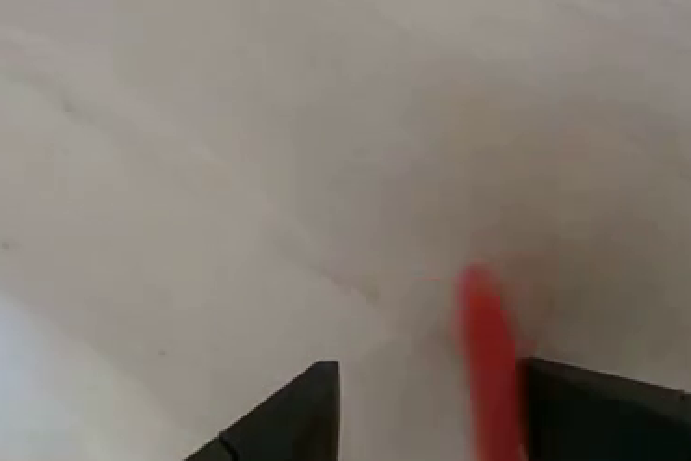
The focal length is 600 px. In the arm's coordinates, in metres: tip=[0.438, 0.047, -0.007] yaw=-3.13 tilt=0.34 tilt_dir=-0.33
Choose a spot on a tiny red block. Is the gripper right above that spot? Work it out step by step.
Tiny red block: pixel (489, 417)
Where the gripper would land: (438, 385)
Offset right in the picture ≈ 0.010 m
Offset up in the picture ≈ -0.004 m
Picture right, in the arm's axes = (cos(yaw), sin(yaw)) = (cos(-3.13), sin(-3.13)) = (-1.000, -0.012)
Picture up, in the arm's axes = (-sin(yaw), cos(yaw)) = (0.012, -1.000)
Move = offset right × picture right + offset up × picture up = 0.010 × (-1.000, -0.012) + (-0.004) × (0.012, -1.000) = (-0.010, 0.004) m
Goal = tip + move = (0.438, 0.047) + (-0.010, 0.004) = (0.428, 0.051) m
Distance to move = √((-0.010)² + 0.004²) = 0.011 m
Lined up (within 0.02 m)? 0.011 < 0.02, so yes
